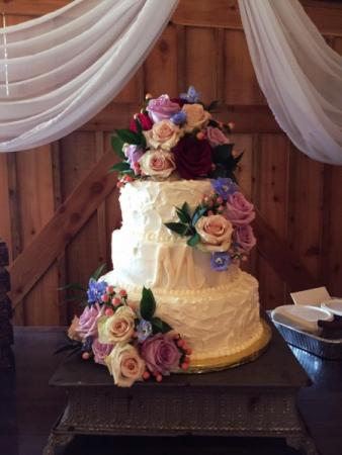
<question>What is the distance between the camera and the white frosted cake at (174, 253)? Round it. Tell me briefly.</question>
<answer>The camera is 42 inches from the white frosted cake at (174, 253).</answer>
<question>What depth would a depth sensor at the camera report for the floral arrangement on cake at (174, 142)? Round it. Tell me briefly.</question>
<answer>Around 41 inches.</answer>
<question>I need to know if the cake bottom tier at (208, 314) is closer than 67 inches to the camera.</question>
<answer>yep</answer>
<question>Depth of the white paper card from the viewer? Round it. Tell me briefly.</question>
<answer>I'd estimate 57 inches.</answer>
<question>Is distance camera to the surface at (3, 377) smaller than 34 inches?</question>
<answer>nope</answer>
<question>At what distance from the camera does the surface at (207, 299) appear? Round it. Tell me briefly.</question>
<answer>Estimated at 41 inches.</answer>
<question>Say the depth of the surface at (0, 111). Round it. Tell me briefly.</question>
<answer>Somewhere near 51 inches.</answer>
<question>I'd like the distance from the camera to the surface at (51, 242). Round it. Tell me briefly.</question>
<answer>About 67 inches from the camera.</answer>
